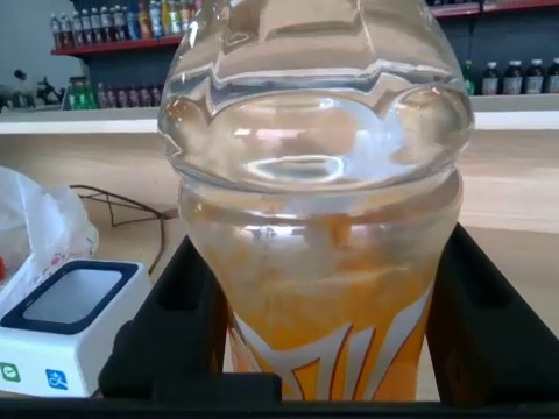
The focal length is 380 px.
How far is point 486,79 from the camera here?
1.57m

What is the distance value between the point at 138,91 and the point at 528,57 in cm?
195.1

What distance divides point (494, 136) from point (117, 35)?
2053 mm

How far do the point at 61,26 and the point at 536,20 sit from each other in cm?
225.1

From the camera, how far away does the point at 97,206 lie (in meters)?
0.72

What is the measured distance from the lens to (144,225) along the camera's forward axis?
642 mm

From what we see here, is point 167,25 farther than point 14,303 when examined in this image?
Yes

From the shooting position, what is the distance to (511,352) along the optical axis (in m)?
0.07

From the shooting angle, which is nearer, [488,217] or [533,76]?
[488,217]

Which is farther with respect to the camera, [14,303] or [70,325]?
[14,303]

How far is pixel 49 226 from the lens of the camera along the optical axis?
0.48m

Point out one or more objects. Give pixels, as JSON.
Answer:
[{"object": "orange drink bottle", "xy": [318, 233]}]

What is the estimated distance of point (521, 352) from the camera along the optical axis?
6.5cm

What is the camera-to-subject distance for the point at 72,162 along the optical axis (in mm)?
789

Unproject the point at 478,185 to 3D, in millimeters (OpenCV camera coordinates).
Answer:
(260, -31, 484)

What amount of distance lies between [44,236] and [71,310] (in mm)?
190

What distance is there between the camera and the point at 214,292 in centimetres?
8.5

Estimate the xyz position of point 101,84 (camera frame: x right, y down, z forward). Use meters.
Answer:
(-1.024, -0.726, 2.226)
